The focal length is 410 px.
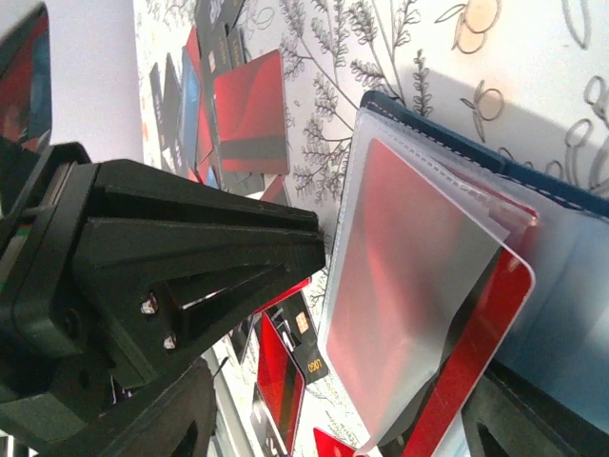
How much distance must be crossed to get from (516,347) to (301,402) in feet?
0.498

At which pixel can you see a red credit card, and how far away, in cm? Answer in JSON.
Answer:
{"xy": [490, 324], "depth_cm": 7.8}

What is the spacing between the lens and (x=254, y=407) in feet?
0.946

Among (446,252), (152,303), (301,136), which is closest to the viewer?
(446,252)

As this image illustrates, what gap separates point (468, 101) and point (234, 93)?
0.159m

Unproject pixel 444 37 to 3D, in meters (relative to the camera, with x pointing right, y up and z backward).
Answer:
(0.034, 0.047, -0.097)

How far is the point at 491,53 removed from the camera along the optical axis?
8.7 cm

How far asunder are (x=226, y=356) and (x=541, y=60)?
320 millimetres

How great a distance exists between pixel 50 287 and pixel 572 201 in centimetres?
12.3

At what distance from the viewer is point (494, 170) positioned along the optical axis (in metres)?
0.082

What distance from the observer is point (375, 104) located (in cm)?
11.4

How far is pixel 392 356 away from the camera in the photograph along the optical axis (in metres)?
0.111

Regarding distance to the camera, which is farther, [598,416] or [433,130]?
[433,130]

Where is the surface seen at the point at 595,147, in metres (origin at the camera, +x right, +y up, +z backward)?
(0.053, 0.015, -0.070)

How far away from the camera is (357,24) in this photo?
12.7 centimetres

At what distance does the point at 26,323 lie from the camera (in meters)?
0.107

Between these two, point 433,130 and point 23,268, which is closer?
point 433,130

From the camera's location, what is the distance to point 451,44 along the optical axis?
9.6 cm
